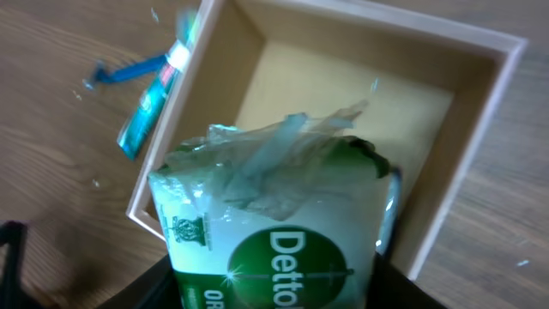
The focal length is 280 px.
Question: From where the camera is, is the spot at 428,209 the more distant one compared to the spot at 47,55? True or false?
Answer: false

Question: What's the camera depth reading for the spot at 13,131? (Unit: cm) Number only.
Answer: 41.6

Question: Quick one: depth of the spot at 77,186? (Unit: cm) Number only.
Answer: 36.8

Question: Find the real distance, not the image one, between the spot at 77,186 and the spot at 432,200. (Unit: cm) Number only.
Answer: 40.9

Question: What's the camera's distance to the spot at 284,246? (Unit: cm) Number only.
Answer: 6.2

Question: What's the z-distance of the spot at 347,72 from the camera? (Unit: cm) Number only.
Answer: 26.2

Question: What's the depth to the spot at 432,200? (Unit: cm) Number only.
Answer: 16.4

